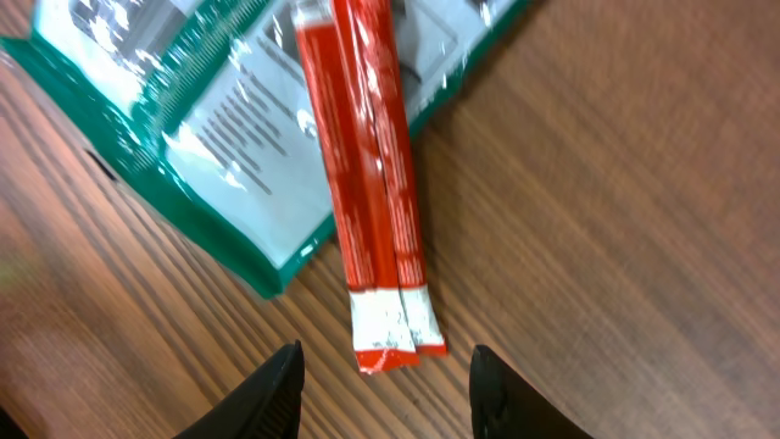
the package at x=168, y=73 above/below tool axis (wrist cam) ... 0.06 metres up
the package at x=168, y=73 depth estimate ... 0.14 metres
